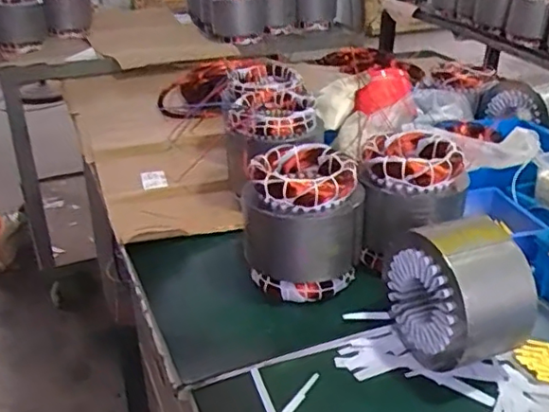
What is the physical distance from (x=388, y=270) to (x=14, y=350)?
1542mm

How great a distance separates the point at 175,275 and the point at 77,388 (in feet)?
3.526

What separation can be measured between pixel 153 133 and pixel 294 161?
0.562 m

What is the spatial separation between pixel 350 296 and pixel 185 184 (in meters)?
0.426

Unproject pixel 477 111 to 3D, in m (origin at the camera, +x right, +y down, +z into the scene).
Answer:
(0.416, -0.194, 1.208)

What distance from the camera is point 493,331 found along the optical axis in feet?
1.991

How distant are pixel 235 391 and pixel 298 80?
605mm

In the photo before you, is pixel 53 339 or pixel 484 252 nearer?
pixel 484 252

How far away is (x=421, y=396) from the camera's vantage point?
2.058 ft

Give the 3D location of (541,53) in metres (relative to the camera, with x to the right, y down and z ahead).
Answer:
(0.788, -0.449, 1.736)

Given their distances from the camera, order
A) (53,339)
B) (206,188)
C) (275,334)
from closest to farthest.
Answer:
1. (275,334)
2. (206,188)
3. (53,339)

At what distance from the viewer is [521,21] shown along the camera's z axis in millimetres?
1808

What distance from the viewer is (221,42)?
1.896 meters

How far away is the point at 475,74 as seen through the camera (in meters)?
1.254

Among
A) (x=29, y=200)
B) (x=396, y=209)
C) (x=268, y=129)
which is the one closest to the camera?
(x=396, y=209)

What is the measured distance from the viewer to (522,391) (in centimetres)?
63.8

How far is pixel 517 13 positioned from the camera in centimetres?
180.3

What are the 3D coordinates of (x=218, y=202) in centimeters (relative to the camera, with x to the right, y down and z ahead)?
(-10.0, -0.7, 104.9)

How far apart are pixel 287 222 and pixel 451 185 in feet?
0.759

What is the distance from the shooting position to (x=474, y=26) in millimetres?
2001

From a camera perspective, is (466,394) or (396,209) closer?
(466,394)

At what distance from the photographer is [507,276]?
0.591 meters

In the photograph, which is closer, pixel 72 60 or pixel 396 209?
pixel 396 209
